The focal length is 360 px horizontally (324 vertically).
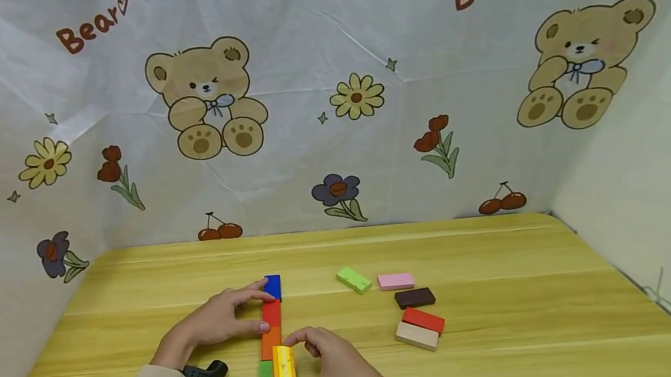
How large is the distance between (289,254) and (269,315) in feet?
0.51

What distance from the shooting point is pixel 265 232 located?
78.3cm

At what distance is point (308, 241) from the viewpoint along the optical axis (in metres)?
0.75

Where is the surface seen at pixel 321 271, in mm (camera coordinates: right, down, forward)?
(-27, 173, 671)

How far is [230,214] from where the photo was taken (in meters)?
0.74

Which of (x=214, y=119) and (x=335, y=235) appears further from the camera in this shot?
(x=335, y=235)

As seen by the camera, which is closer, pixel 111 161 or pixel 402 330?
pixel 402 330

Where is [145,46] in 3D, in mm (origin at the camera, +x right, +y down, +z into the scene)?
(-287, -238, 528)

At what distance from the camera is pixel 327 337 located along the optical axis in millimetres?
463

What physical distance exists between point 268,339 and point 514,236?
54.6cm

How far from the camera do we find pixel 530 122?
72.6cm

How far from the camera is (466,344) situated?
553 mm

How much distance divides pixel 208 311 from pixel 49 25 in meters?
0.52

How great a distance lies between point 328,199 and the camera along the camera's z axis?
747 millimetres

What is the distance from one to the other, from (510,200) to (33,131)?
881mm

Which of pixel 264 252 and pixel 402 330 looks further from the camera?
pixel 264 252

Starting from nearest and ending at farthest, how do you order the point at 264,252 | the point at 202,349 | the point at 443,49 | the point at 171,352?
the point at 171,352 → the point at 202,349 → the point at 443,49 → the point at 264,252

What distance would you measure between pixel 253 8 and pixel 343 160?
1.038ft

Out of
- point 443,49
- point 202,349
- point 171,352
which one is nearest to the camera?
point 171,352

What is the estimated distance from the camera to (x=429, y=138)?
27.84 inches

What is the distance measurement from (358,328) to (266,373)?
0.16 meters

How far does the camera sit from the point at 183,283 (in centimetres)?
64.1

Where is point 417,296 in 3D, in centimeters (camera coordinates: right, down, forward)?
(13.8, 20.5, 62.6)
